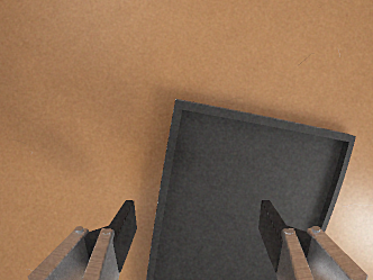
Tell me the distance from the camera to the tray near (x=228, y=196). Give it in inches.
7.9 inches from the camera.

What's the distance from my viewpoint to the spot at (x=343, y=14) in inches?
The depth is 6.9 inches.

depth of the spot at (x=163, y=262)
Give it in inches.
I'd say 8.3 inches.

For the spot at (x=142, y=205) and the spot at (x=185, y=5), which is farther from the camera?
I'd go with the spot at (x=142, y=205).

